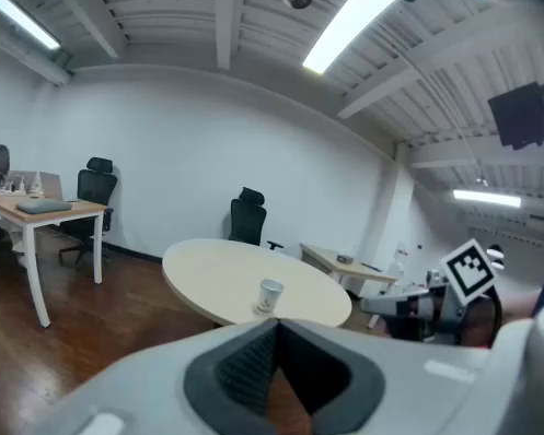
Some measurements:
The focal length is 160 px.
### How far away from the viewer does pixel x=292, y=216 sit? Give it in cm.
Somewhere near 211.6 cm.

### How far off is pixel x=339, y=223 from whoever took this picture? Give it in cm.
Estimated at 233.5 cm.

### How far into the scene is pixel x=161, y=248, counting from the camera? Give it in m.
It's 1.715 m away.

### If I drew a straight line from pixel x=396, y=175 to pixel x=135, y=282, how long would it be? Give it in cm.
Around 372.6 cm.

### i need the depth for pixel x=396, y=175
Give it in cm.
Depth: 231.7 cm.

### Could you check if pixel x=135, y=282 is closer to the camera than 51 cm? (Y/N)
N.

